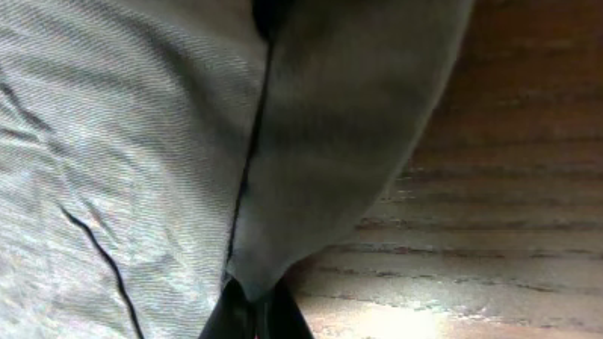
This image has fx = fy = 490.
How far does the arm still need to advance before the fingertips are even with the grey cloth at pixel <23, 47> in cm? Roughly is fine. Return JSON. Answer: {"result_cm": 1}
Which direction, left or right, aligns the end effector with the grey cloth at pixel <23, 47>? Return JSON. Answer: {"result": "left"}
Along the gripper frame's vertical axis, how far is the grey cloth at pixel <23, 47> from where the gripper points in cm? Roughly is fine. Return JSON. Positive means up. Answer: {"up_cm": 5}
